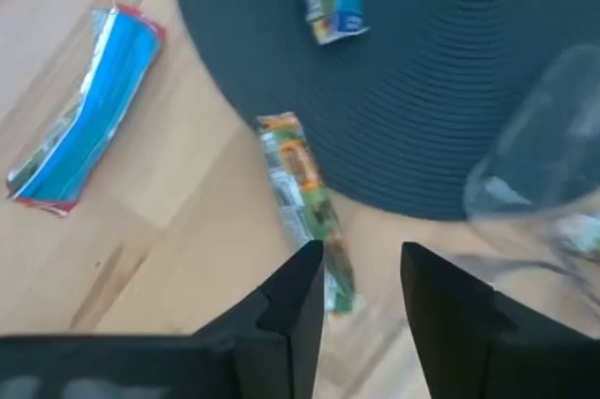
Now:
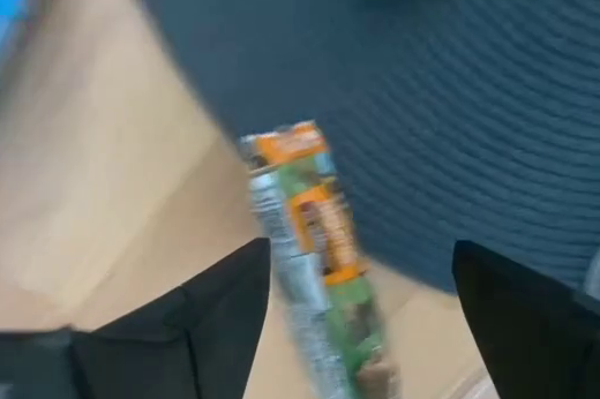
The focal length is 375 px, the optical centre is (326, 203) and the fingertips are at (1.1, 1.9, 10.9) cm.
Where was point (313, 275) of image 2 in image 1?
[294, 187]
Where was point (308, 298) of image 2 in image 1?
[292, 198]
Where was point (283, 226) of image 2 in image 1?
[278, 160]
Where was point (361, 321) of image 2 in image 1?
[322, 211]
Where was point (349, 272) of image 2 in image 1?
[312, 184]
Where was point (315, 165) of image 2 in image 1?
[293, 131]
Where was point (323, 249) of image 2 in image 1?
[299, 172]
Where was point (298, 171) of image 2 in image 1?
[284, 132]
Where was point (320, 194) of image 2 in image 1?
[296, 144]
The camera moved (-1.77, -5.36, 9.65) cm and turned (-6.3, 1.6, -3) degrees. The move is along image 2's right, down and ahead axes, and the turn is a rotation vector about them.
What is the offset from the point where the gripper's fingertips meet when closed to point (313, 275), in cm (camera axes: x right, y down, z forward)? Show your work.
Match in image 1: (294, 187)
Lens distortion: small
With the camera's turn undone = (294, 187) rotated by (6.3, -1.6, 3) degrees = (285, 143)
Shift in y = 143 − 275 = -132 px
Pixels from centre = 143 − 203 = -60 px
Depth = (focal length × move down − pixels from centre × move ahead) / shift = (375 × (-5.36) − (-60) × 9.65) / (-132) = (-2010 − (-579)) / (-132) = -1431 / (-132) = 10.8 cm
Right of the camera = (x − centre x) × depth / focal length = (313 − 326) × 10.8 / 375 = -0.4 cm
Down from the camera = (y − centre y) × depth / focal length = (275 − 203) × 10.8 / 375 = 2.1 cm
Offset = (right, down, depth) − fingertips = (-0.4, 2.1, 10.8) − (1.1, 1.9, 10.9) = (-1.5, 0.2, -0.1) cm
Between the fingers? yes
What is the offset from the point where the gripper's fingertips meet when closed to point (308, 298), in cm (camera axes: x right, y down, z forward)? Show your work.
Match in image 1: (292, 198)
Lens distortion: small
With the camera's turn undone = (292, 198) rotated by (6.3, -1.6, 3) degrees = (282, 154)
Shift in y = 154 − 298 = -144 px
Pixels from centre = 154 − 203 = -49 px
Depth = (focal length × move down − pixels from centre × move ahead) / shift = (375 × (-5.36) − (-49) × 9.65) / (-144) = (-2010 − (-472.85)) / (-144) = -1537.15 / (-144) = 10.7 cm
Right of the camera = (x − centre x) × depth / focal length = (308 − 326) × 10.7 / 375 = -0.5 cm
Down from the camera = (y − centre y) × depth / focal length = (298 − 203) × 10.7 / 375 = 2.7 cm
Offset = (right, down, depth) − fingertips = (-0.5, 2.7, 10.7) − (1.1, 1.9, 10.9) = (-1.6, 0.8, -0.2) cm
Between the fingers? yes
